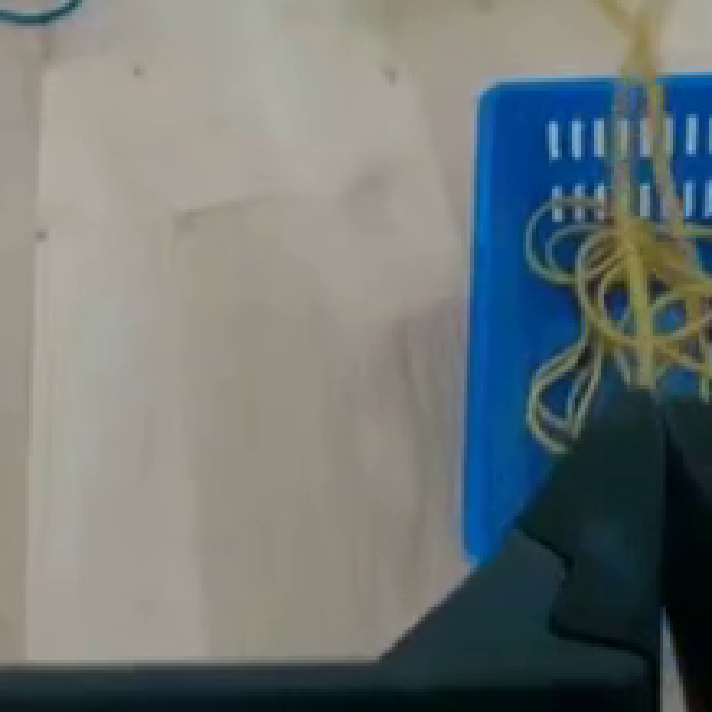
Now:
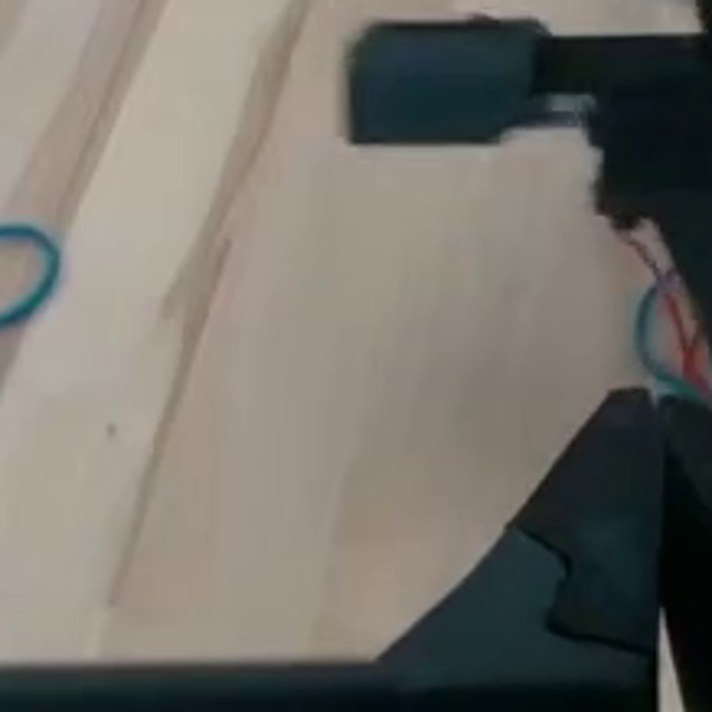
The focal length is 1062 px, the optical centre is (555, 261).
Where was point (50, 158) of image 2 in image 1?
out of view
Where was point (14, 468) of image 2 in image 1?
out of view
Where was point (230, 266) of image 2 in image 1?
out of view
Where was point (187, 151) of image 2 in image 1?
out of view
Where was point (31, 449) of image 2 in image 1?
out of view
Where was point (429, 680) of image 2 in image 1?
on the gripper
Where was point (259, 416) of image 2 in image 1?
out of view
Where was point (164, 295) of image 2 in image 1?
out of view
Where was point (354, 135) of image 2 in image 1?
out of view
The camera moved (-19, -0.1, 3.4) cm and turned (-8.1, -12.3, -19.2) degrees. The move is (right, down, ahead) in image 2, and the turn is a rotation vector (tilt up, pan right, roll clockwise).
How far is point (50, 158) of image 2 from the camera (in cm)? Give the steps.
Match in image 1: out of view, so can't triangulate
Depth ≈ 31.0 cm
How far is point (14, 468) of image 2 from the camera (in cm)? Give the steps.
Match in image 1: out of view, so can't triangulate
Depth ≈ 26.0 cm
